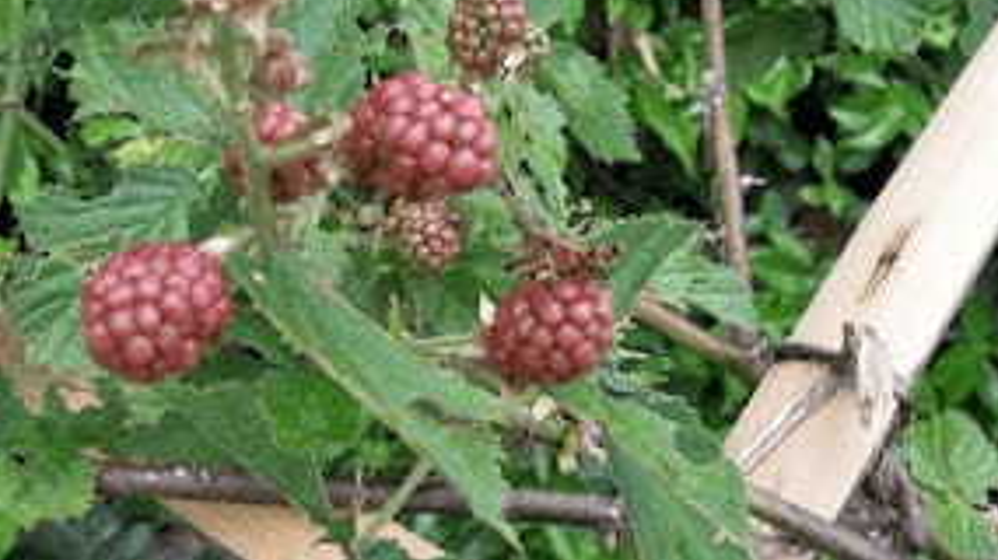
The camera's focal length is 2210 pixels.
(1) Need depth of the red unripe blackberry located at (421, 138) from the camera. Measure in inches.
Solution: 11.0 in
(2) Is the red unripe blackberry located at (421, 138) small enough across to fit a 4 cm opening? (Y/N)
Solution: Y
